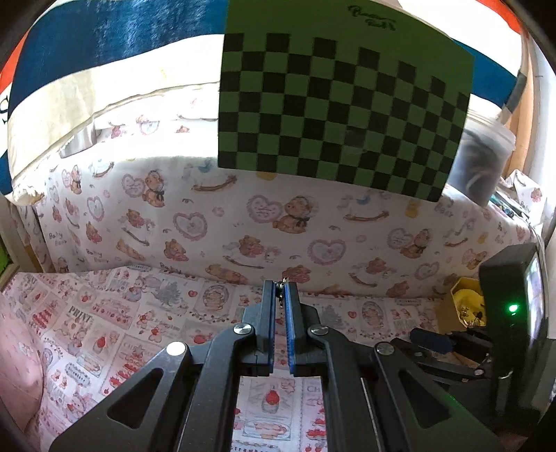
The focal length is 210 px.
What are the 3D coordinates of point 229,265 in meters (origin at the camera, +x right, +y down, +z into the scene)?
(-0.049, 0.034, 0.216)

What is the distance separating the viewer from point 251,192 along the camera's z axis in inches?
6.61

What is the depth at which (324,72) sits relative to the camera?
9.4cm

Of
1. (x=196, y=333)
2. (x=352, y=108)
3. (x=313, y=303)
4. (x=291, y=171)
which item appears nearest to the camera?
(x=352, y=108)

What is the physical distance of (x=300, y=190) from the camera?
0.538 feet

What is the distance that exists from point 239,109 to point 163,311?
0.195m

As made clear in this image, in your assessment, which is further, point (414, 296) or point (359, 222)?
point (414, 296)

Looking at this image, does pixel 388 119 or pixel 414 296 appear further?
pixel 414 296

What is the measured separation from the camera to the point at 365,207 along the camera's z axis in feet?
0.552

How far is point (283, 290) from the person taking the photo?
0.394ft

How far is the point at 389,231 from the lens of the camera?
0.180 meters

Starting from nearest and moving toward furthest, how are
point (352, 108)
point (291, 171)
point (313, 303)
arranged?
point (352, 108) → point (291, 171) → point (313, 303)

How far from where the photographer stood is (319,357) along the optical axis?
0.068m

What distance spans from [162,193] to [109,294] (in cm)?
14.8

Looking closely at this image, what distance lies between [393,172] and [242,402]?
20.3cm

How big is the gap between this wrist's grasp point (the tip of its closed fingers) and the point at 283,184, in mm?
79

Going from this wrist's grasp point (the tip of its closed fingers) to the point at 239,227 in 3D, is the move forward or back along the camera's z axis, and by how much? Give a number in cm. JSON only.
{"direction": "forward", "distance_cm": 5.7}

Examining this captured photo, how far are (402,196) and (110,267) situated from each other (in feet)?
1.177

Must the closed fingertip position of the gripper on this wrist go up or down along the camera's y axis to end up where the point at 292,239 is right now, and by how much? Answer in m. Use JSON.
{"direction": "up", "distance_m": 0.029}

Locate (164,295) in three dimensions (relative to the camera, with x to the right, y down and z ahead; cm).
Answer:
(-12.2, 6.8, 20.4)

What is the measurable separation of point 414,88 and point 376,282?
0.652 ft

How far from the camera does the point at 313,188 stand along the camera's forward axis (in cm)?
16.3

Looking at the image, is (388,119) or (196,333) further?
(196,333)

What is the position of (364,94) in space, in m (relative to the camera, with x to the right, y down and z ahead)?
(0.052, -0.081, 0.099)

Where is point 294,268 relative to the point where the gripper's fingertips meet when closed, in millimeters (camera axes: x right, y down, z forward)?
(18, 2, 83)

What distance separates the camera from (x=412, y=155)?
0.118 metres

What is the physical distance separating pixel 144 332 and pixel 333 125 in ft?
0.762
